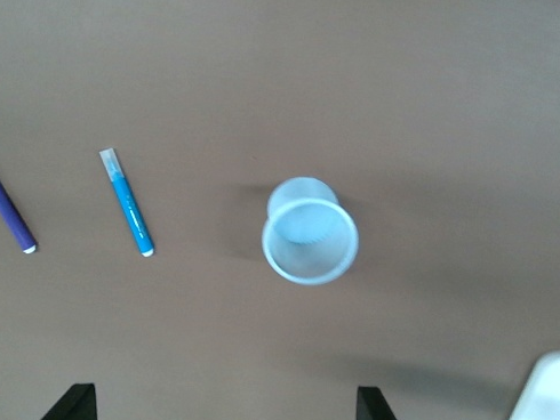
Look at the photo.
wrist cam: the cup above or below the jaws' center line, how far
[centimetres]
up by 2.1
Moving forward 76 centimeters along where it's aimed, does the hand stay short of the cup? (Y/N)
N
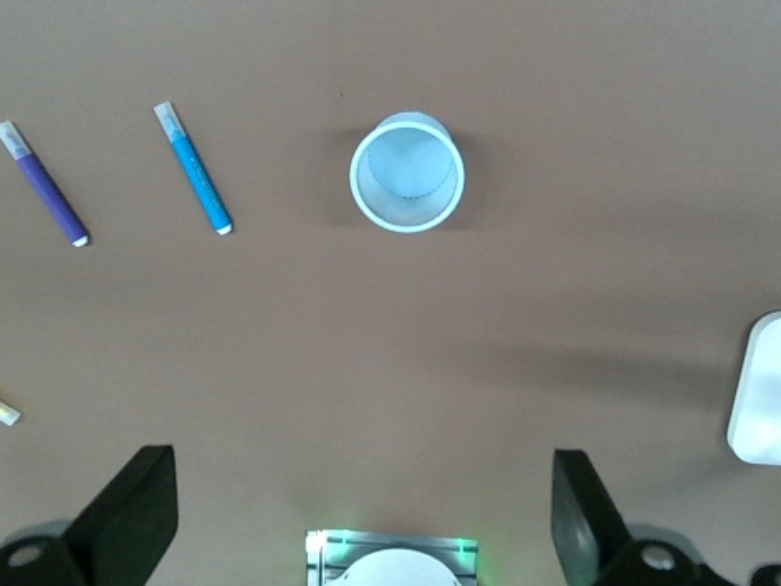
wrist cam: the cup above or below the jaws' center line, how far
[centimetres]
up by 6.6
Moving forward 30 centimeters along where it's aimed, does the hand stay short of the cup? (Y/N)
Y
